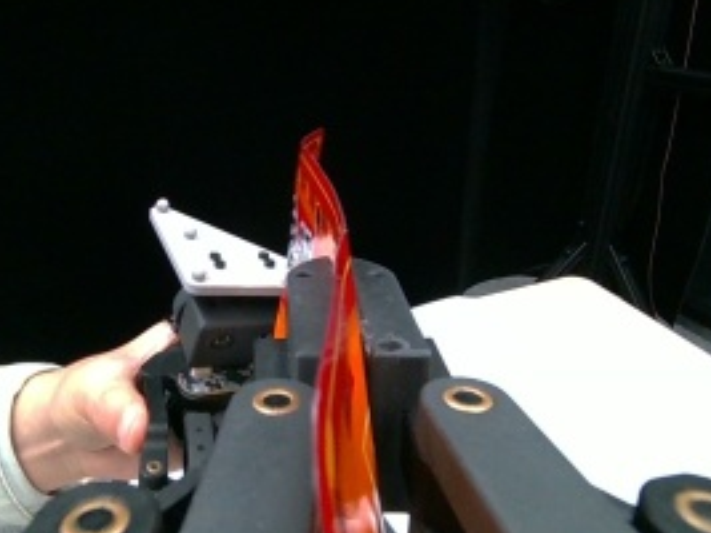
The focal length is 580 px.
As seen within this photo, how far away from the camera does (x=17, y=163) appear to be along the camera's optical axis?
1.040 metres

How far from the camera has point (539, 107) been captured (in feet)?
4.878

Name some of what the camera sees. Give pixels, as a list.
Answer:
- thin foil (339,345)

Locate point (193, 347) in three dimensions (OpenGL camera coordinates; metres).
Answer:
(-0.069, -0.035, -0.240)

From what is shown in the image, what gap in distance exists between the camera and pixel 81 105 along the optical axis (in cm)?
104.9

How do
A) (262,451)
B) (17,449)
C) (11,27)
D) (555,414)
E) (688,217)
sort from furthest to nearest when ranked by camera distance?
(688,217)
(11,27)
(555,414)
(17,449)
(262,451)

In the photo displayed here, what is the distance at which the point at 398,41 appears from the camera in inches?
49.99

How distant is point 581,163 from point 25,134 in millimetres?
1351

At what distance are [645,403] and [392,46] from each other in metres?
0.967

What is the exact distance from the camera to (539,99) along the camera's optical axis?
1477 mm

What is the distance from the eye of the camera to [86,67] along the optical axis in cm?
102.7

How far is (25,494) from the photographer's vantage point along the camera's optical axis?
0.936ft

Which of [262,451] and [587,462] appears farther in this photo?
[587,462]

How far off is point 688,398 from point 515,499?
1.803ft

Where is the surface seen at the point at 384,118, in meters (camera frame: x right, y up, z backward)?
(0.062, 0.336, -1.330)

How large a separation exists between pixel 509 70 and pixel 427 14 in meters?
0.263

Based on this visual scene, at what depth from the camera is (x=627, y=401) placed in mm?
525

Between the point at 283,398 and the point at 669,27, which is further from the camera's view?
the point at 669,27
